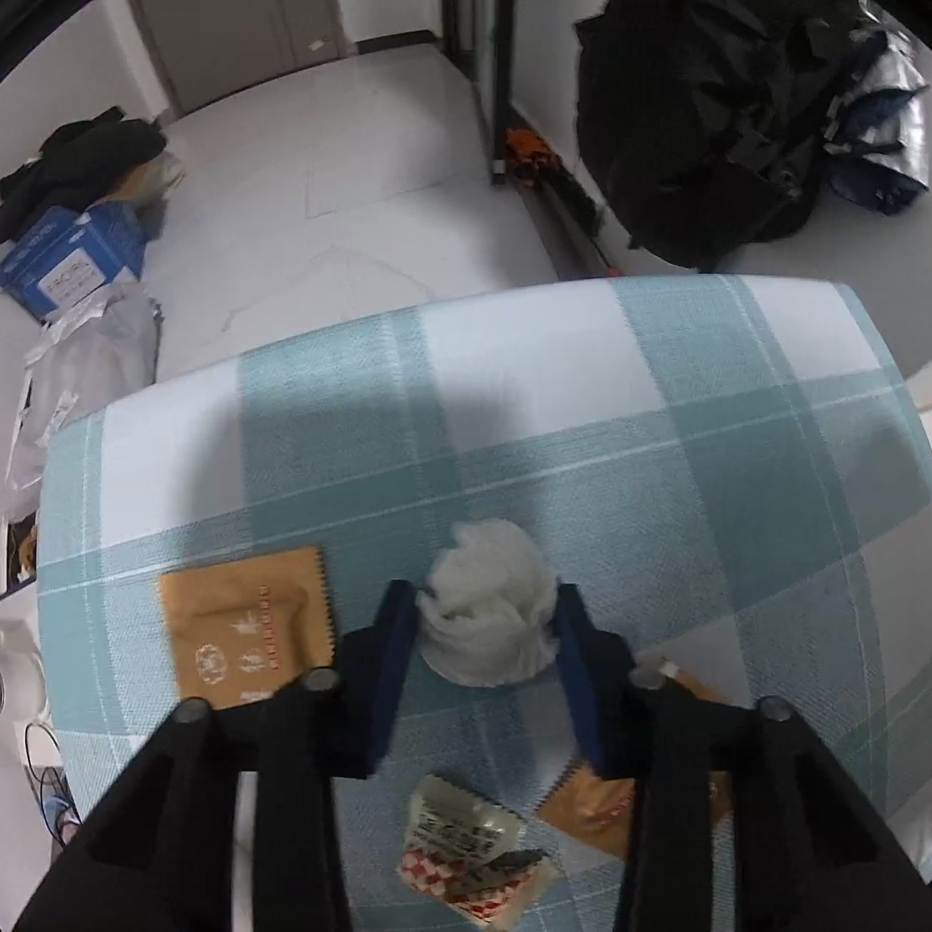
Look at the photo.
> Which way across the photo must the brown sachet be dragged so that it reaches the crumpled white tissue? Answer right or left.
Right.
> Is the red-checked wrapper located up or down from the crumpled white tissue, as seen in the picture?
Down.
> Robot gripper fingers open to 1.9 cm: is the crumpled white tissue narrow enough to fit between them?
No.
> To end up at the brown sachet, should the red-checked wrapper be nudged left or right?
Left.
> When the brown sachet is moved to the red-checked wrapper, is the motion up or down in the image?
Down.
